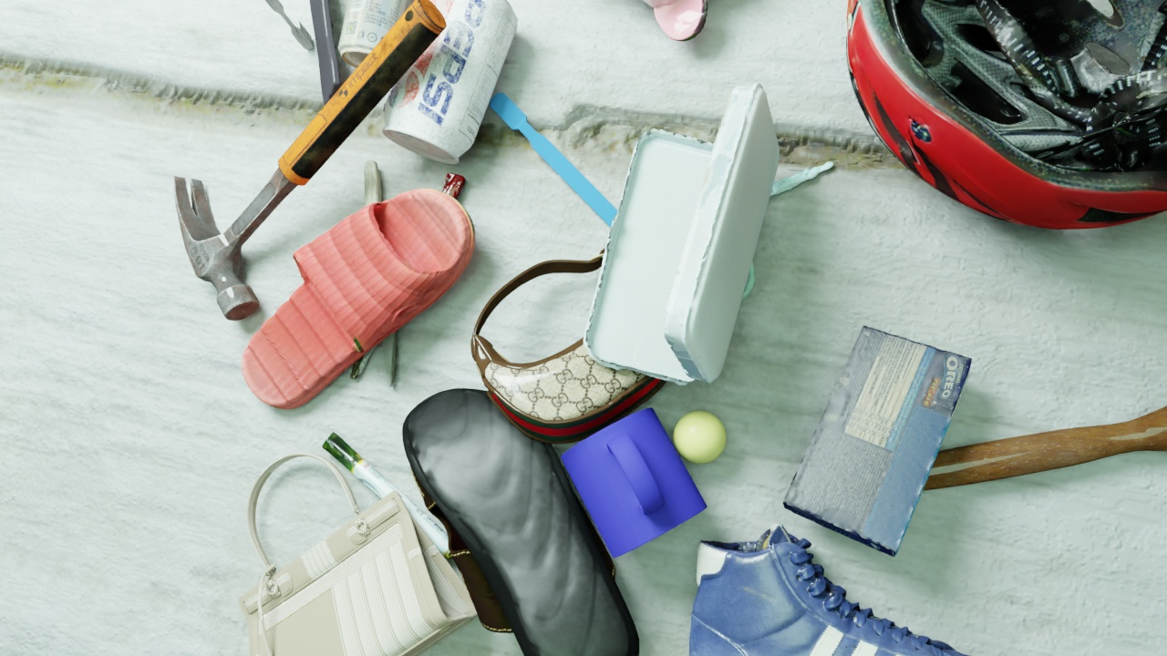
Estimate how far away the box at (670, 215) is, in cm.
61.1
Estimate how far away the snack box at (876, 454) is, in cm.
59.9
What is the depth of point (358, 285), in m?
0.657
